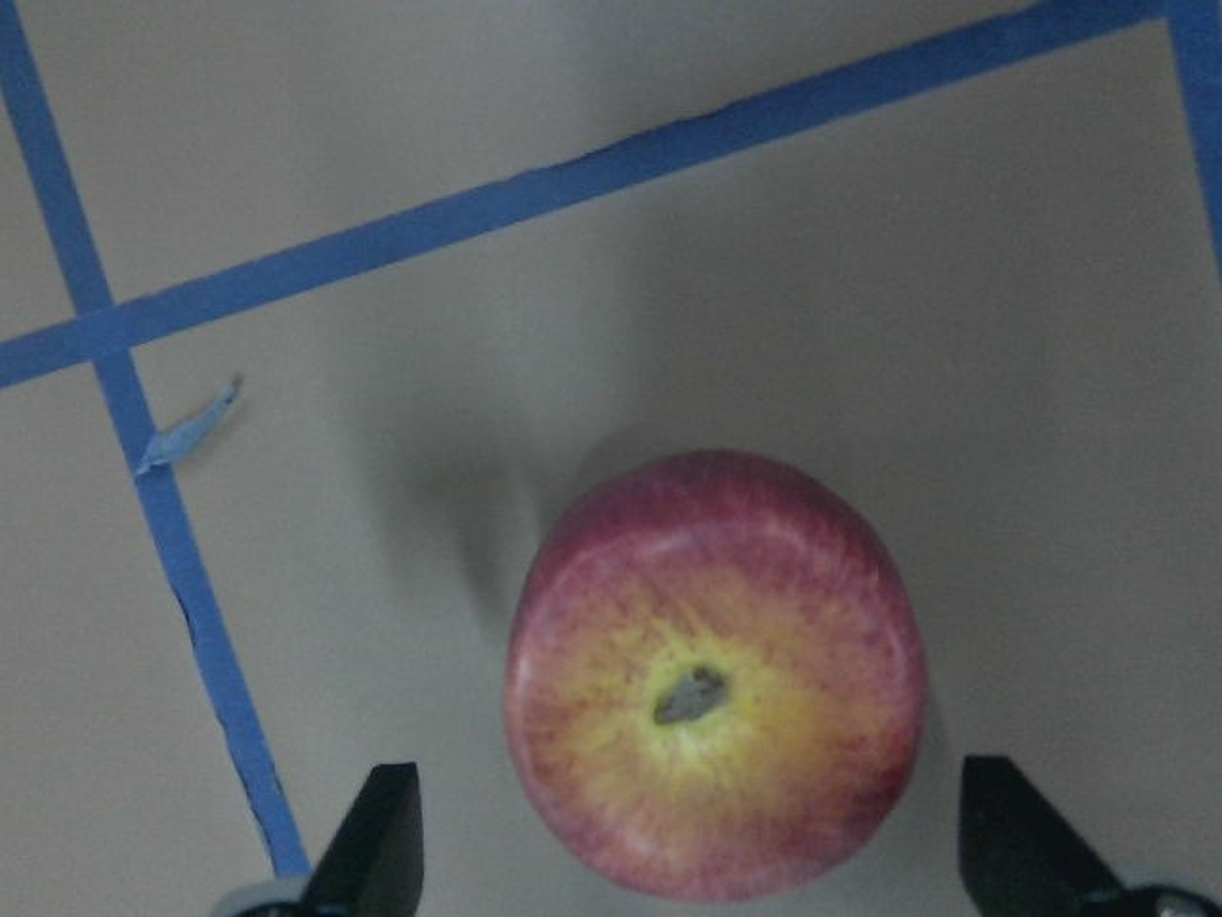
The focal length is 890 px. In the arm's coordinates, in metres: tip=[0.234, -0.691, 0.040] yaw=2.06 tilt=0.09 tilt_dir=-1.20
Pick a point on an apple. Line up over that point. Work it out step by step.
Apple: pixel (716, 671)
Spot straight below the gripper: (684, 779)
Offset right in the picture ~ 0.006 m
Offset up in the picture ~ 0.022 m
Picture right, in the arm's axes = (cos(yaw), sin(yaw)) = (cos(2.06), sin(2.06)) = (-0.470, 0.883)
Picture up, in the arm's axes = (-sin(yaw), cos(yaw)) = (-0.883, -0.470)
Move = offset right * picture right + offset up * picture up = 0.006 * (-0.470, 0.883) + 0.022 * (-0.883, -0.470) = (-0.022, -0.005) m
Goal = tip + move = (0.234, -0.691) + (-0.022, -0.005) = (0.212, -0.696) m
Length of the move = sqrt((-0.022)**2 + (-0.005)**2) = 0.023 m
Lined up already (within 0.02 m)? 0.023 >= 0.02, so no
